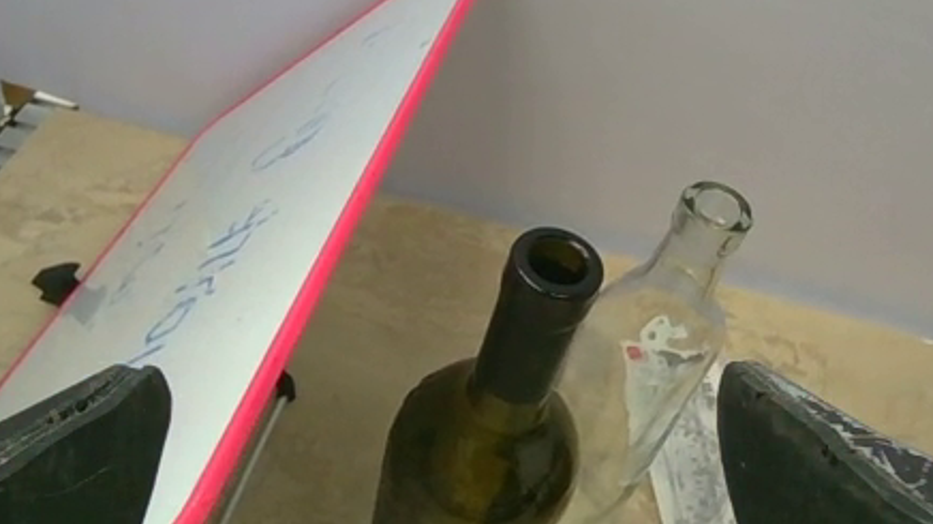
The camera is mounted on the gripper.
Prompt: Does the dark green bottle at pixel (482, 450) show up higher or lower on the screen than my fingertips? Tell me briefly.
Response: In the shot, the dark green bottle at pixel (482, 450) appears lower than the fingertips.

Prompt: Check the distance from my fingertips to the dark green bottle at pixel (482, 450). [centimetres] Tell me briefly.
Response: Roughly 18.6 cm.

